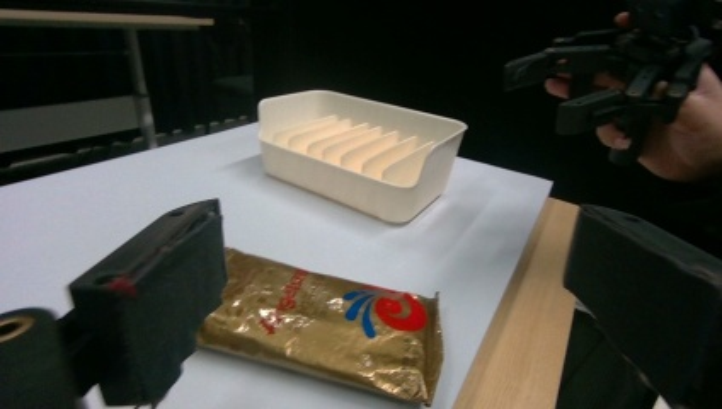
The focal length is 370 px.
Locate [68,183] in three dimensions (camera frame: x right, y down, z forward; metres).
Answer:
(-0.334, -0.024, 0.421)

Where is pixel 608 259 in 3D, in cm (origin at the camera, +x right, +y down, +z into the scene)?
(5.5, 1.2, 8.0)

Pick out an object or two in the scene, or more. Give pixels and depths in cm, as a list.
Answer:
- packet [332,328]: 23.0 cm
- tray [361,154]: 42.6 cm

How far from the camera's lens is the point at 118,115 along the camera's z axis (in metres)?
1.671

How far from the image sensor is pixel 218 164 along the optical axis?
50.1 cm

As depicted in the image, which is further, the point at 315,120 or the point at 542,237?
the point at 315,120

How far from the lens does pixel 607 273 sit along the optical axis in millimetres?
80

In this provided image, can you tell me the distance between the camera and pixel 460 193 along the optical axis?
19.16 inches

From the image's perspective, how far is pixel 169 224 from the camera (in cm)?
7.5

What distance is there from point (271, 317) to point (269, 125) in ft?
1.001

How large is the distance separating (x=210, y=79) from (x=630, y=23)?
8.212ft

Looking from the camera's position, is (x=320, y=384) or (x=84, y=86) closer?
(x=320, y=384)

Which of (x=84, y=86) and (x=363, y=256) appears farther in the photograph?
(x=84, y=86)

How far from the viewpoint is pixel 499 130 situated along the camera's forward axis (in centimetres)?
80.2

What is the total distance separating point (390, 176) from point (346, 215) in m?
0.066

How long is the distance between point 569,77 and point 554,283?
0.196 metres

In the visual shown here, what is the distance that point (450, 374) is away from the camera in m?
0.239

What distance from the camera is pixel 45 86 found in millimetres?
1609
